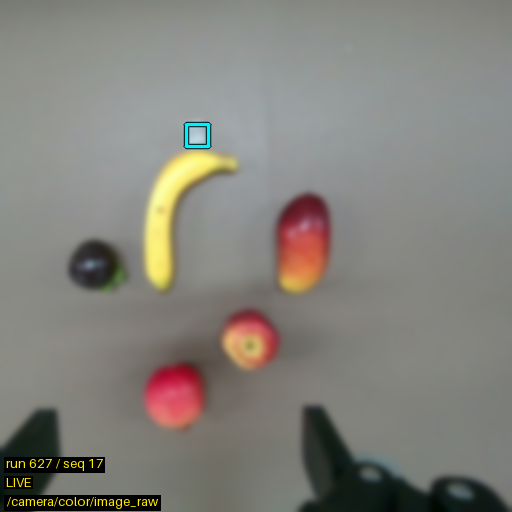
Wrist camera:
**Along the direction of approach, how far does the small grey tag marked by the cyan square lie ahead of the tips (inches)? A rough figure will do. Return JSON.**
{"answer_in": 15}

